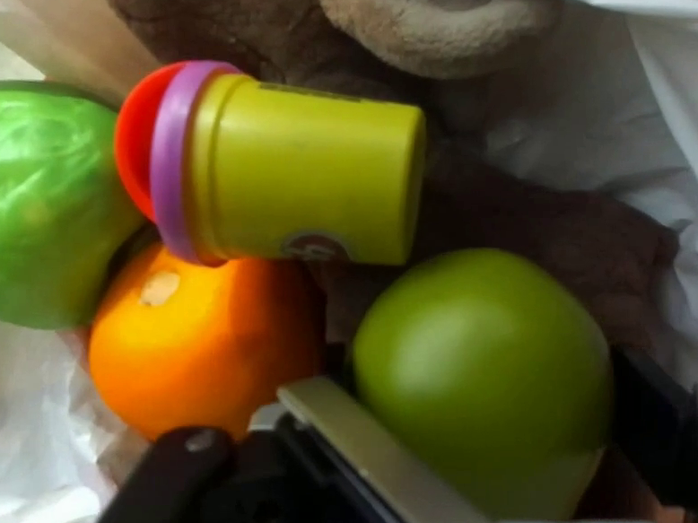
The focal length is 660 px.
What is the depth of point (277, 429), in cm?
11.9
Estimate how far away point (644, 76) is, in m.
0.16
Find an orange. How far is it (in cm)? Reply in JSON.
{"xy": [206, 335], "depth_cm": 18.9}
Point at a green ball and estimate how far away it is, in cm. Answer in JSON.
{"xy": [19, 216], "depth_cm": 18.5}
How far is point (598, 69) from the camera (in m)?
0.17
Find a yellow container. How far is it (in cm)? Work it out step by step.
Pixel: (302, 164)
Edge pixels: (181, 162), (419, 197)
Apparent size = √((419 − 181)² + (197 − 162)²) = 241 px
Physical size ≈ 5.1 cm
Depth = focal length × physical size / apparent size = 660 × 5.1 / 241 = 14.0 cm
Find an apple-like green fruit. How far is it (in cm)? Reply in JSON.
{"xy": [482, 364], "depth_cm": 13.3}
